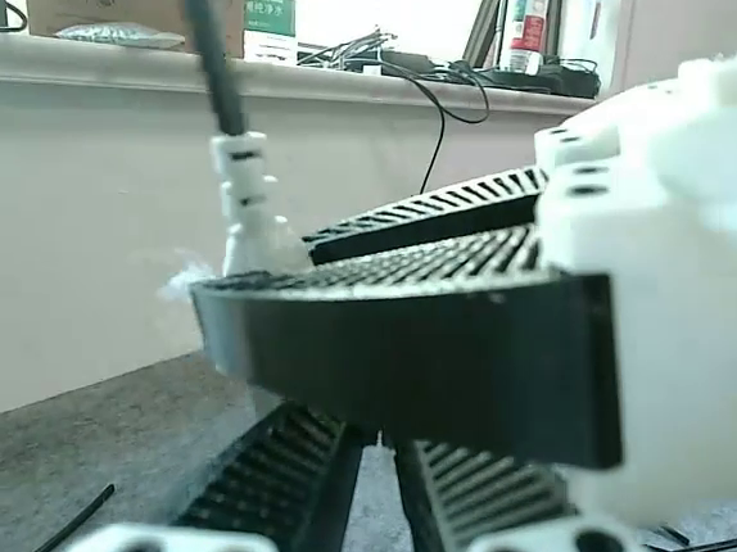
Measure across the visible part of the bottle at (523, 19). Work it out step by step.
Real size ≈ 5.4 cm
Edges: (504, 17), (546, 22)
Size in the image = √((546 − 504)² + (22 − 17)²) = 42 px
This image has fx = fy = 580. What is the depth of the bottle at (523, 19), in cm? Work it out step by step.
Depth = focal length × real size / size in the image = 580 × 5.4 / 42 = 74.6 cm
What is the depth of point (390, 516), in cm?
34.2
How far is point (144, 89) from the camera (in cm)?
42.7
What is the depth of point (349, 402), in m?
0.077
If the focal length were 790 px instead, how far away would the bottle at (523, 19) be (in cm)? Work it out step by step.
Depth = focal length × real size / size in the image = 790 × 5.4 / 42 = 101.6 cm
